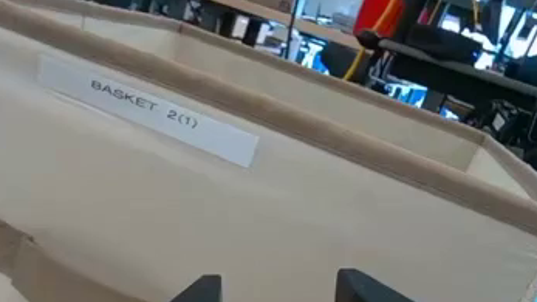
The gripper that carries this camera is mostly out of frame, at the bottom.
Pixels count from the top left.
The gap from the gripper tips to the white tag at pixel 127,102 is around 12 centimetres.
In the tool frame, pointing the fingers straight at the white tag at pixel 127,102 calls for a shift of 5 centimetres to the left and 3 centimetres up.
